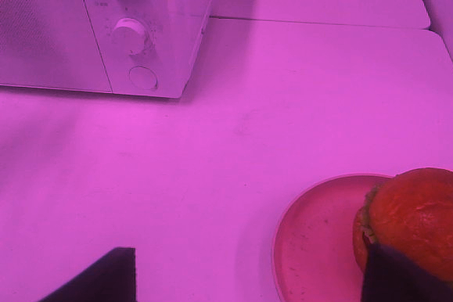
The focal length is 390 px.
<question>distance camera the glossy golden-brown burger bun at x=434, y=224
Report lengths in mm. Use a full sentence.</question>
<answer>The camera is separated from the glossy golden-brown burger bun at x=434, y=224 by 295 millimetres.</answer>
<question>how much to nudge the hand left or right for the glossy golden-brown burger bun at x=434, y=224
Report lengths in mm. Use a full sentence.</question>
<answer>The left/right displacement of the glossy golden-brown burger bun at x=434, y=224 relative to the tool tip is 141 millimetres to the right.</answer>
